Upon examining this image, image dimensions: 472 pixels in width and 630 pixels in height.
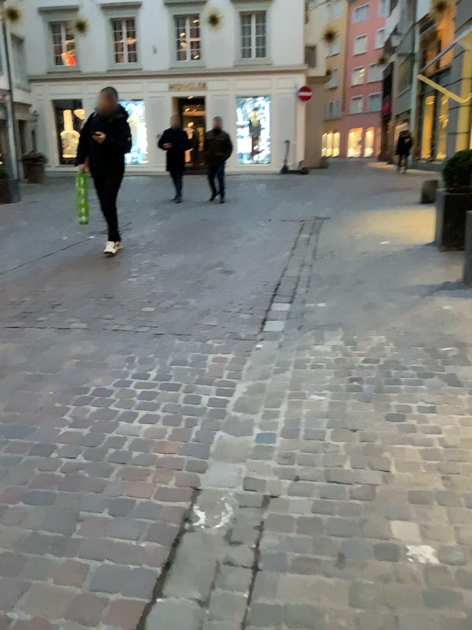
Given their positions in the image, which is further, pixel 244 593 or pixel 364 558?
pixel 364 558

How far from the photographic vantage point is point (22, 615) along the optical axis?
1590 millimetres

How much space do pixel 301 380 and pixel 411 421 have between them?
0.69m

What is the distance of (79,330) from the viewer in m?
3.90

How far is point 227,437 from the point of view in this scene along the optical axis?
2.57 meters

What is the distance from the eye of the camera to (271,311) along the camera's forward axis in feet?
14.5

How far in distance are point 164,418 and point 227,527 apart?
2.74 ft

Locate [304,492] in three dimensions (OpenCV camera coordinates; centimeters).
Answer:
(25, 66, 216)

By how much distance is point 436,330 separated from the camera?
12.6 feet

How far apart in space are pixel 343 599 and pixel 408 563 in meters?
0.26

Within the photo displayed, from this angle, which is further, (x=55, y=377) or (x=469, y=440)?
(x=55, y=377)

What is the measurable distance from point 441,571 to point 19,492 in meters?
1.47

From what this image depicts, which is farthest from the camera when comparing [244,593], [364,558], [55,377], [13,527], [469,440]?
[55,377]

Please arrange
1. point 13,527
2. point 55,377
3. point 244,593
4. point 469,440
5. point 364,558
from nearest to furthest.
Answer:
point 244,593 < point 364,558 < point 13,527 < point 469,440 < point 55,377

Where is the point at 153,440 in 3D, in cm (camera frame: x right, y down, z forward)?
(-36, 54, 253)

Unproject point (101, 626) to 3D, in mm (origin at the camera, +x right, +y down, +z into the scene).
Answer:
(-361, 836, 1564)

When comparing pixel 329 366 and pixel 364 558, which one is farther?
pixel 329 366

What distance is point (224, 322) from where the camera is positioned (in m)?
4.15

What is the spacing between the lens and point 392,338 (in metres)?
3.73

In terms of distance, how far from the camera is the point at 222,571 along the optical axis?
178 cm

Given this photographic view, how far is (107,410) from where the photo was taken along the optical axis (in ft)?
9.13

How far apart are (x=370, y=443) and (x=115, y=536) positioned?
1.13 m

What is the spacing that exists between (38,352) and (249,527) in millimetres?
2032
